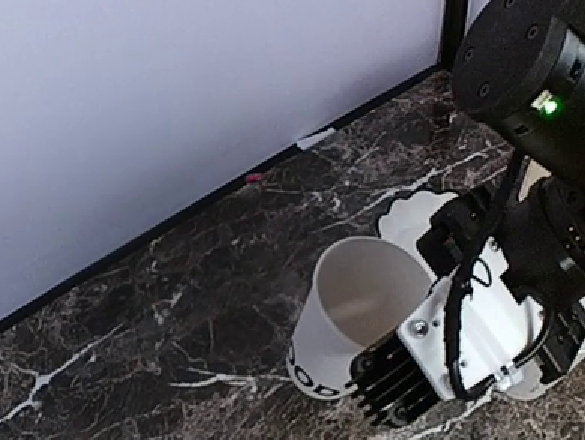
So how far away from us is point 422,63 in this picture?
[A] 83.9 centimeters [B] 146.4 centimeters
A
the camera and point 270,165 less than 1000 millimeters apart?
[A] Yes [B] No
A
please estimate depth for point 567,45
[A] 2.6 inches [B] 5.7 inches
B
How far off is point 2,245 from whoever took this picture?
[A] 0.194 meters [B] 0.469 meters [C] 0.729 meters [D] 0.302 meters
B
